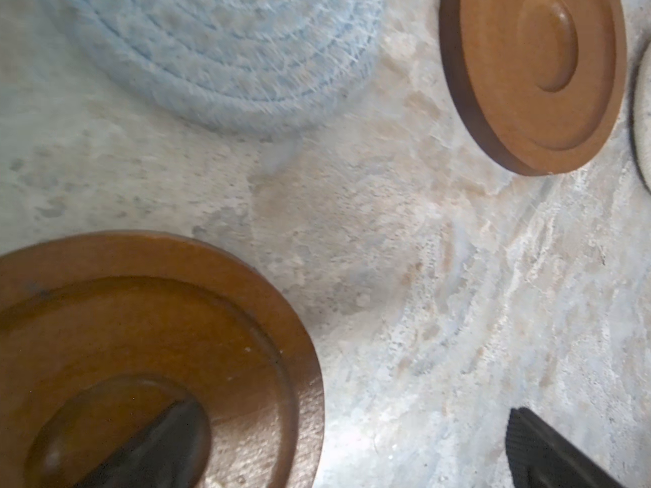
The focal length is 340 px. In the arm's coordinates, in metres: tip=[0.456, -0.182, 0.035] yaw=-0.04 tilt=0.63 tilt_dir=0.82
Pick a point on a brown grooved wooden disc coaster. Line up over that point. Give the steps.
Brown grooved wooden disc coaster: pixel (531, 14)
Where the gripper would land: (328, 391)
Error right in the picture ≈ 0.095 m
Error up in the picture ≈ 0.137 m
Picture right, in the arm's axes = (cos(yaw), sin(yaw)) = (cos(-0.04), sin(-0.04)) = (0.999, -0.040)
Picture up, in the arm's axes = (-sin(yaw), cos(yaw)) = (0.040, 0.999)
Move = error right × picture right + error up × picture up = 0.095 × (0.999, -0.040) + 0.137 × (0.040, 0.999) = (0.100, 0.133) m
Target = tip + move = (0.456, -0.182) + (0.100, 0.133) = (0.556, -0.049) m
Length of the move = √(0.100² + 0.133²) = 0.166 m
Lined up before moving (within 0.02 m)? 0.166 ≥ 0.02, so no
